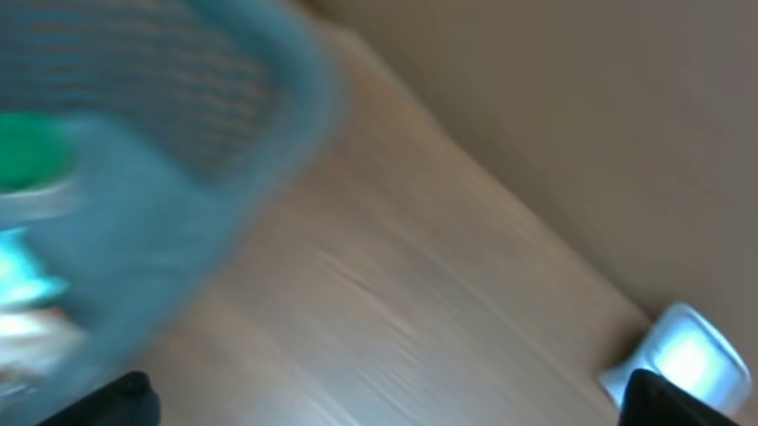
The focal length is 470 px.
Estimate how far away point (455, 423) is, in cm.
51.3
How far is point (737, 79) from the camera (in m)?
0.41
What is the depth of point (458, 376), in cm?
53.4
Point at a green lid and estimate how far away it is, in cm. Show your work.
Position in the image: (13, 152)
Edges: (13, 114), (13, 191)
Span in pixels = 191 - 114 = 77 px
Real span ≈ 6.6 cm
Distance = focal length × real span / span in pixels = 470 × 6.6 / 77 = 40.3 cm
